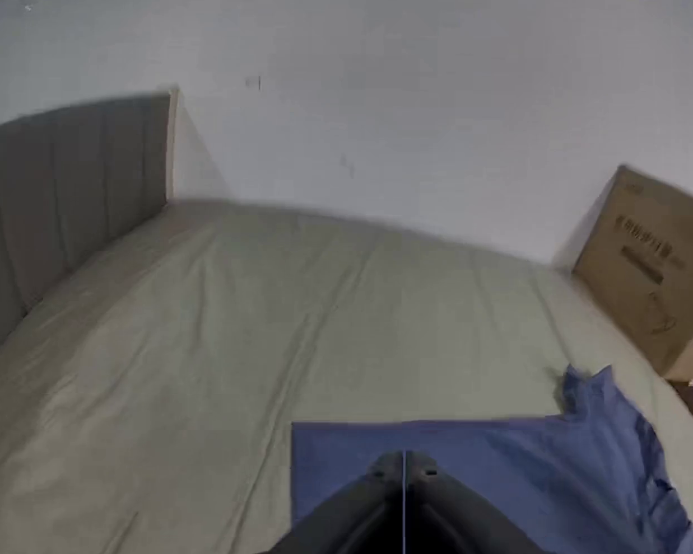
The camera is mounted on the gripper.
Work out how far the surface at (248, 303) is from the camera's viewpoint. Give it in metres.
0.548 metres
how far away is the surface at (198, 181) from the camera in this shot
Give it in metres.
0.984 metres
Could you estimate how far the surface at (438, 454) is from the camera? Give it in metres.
0.328 metres
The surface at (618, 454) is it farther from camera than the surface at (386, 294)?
no
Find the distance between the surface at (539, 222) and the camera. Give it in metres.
0.977 metres
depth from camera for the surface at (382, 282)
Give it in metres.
0.683 metres
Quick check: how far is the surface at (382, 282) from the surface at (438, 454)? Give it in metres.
0.409 metres
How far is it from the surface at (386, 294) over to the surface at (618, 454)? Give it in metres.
0.534 metres
